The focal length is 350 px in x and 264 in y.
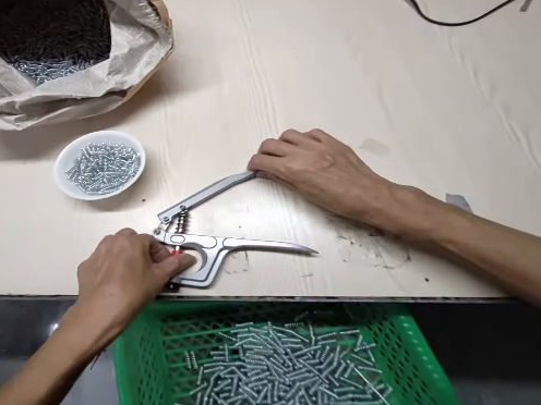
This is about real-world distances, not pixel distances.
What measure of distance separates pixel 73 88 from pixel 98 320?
0.311 meters

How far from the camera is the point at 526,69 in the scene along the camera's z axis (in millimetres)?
460

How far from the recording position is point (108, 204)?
1.298 ft

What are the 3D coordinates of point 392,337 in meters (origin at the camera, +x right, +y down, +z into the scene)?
(0.102, 0.161, 0.438)

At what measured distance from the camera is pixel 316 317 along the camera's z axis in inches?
18.47

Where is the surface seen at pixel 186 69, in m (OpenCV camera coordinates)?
(-0.111, -0.253, 0.460)

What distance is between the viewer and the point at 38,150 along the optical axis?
43.0 cm

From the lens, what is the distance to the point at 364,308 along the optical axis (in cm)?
46.6

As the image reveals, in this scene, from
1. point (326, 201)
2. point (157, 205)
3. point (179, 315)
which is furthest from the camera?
point (179, 315)

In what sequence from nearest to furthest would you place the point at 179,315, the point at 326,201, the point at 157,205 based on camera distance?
the point at 326,201 < the point at 157,205 < the point at 179,315

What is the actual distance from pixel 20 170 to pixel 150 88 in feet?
0.806

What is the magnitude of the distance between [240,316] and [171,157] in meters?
0.253

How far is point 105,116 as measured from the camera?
1.424 ft

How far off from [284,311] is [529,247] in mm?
249

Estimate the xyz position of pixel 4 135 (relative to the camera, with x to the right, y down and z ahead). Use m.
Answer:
(-0.394, -0.122, 0.434)

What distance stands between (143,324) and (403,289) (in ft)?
0.897

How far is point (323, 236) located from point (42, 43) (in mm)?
504

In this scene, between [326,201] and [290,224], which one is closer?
[326,201]

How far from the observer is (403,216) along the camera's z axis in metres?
0.333

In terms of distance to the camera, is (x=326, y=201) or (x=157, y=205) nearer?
(x=326, y=201)

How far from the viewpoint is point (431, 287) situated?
1.262ft

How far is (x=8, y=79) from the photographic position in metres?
0.359

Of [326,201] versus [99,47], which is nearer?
[326,201]
